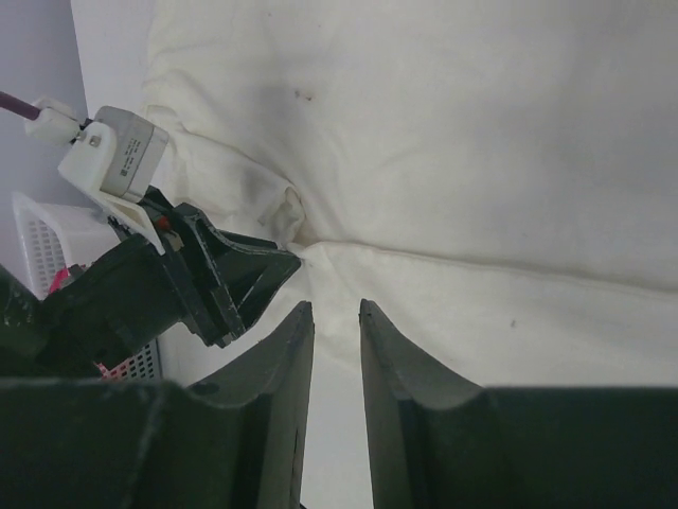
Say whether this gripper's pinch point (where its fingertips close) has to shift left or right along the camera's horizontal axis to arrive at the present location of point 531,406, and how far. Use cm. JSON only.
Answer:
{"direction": "right", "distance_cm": 1.6}

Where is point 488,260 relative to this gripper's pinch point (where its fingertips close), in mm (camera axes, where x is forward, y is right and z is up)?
(89, 87, 17)

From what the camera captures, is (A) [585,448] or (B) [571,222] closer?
(A) [585,448]

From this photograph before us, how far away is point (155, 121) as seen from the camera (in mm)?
462

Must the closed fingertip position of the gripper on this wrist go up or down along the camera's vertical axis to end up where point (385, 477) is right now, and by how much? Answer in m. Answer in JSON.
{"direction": "down", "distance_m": 0.026}

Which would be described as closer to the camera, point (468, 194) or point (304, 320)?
point (304, 320)

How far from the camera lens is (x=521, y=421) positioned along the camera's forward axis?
1.23 inches

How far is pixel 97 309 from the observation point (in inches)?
8.93

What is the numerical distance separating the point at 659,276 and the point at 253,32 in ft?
1.05

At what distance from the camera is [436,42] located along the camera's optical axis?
0.758ft

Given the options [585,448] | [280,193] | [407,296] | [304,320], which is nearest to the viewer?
[585,448]

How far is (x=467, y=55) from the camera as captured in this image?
8.72 inches

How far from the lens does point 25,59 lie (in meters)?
0.60

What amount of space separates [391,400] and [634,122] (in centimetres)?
18.3

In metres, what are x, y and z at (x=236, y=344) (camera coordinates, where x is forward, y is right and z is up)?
(0.455, -0.114, -0.092)

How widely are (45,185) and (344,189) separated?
59.4 centimetres

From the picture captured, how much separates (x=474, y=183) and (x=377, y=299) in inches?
4.31

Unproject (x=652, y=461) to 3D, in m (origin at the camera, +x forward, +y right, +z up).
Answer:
(0.029, 0.022, -0.014)

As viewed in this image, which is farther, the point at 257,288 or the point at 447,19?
the point at 257,288

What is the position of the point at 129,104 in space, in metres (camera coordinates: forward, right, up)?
(0.509, -0.261, 0.193)

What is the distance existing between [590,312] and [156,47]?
0.46m

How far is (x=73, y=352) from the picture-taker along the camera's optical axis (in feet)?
0.72

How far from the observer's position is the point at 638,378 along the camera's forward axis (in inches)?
7.86

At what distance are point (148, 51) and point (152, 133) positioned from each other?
0.30 m

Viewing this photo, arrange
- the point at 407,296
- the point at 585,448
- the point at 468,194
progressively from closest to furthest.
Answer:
the point at 585,448
the point at 468,194
the point at 407,296

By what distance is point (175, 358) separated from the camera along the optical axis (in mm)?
590

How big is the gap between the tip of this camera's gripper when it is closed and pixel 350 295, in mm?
168
